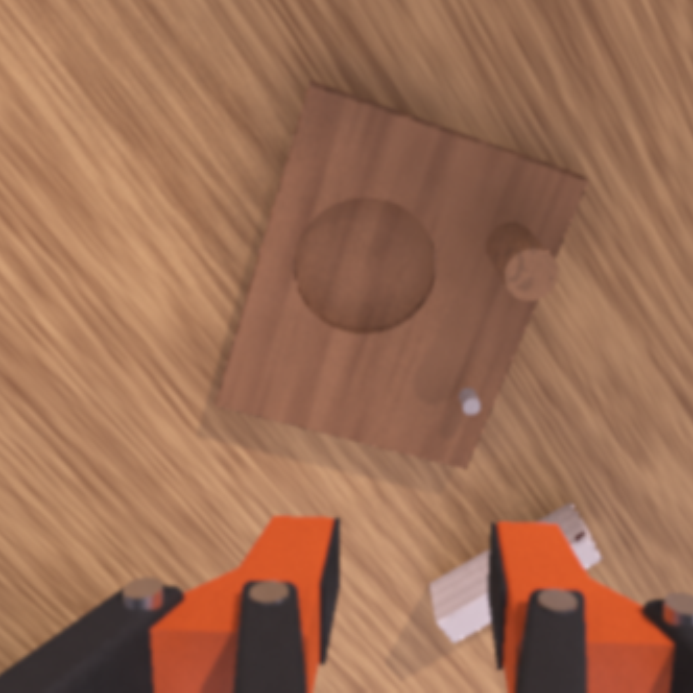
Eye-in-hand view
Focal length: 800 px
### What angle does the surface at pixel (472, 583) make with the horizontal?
~90°

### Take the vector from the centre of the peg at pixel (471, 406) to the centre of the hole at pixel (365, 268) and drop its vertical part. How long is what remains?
~4.6 cm

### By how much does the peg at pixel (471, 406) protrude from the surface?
~0.7 cm

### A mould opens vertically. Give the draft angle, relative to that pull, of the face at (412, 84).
~90°

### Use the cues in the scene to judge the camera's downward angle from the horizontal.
~67°

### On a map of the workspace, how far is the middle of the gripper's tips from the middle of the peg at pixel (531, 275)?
~4.0 cm

